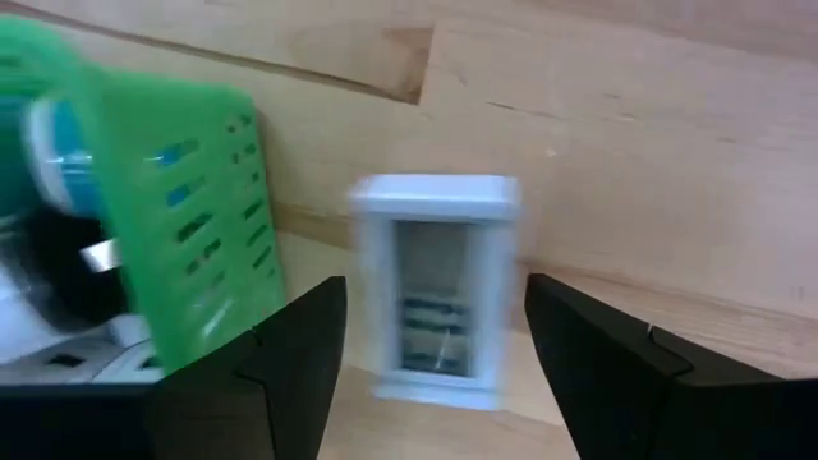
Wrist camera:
Question: Relative to the hand, does the green tray at pixel column 169, row 128 fall on the left or right?
Answer: left

Question: wrist cam: the green tray at pixel column 169, row 128 above or below the jaws' center line, how far
In millimetres, please. Count down as positive.
Answer: -47

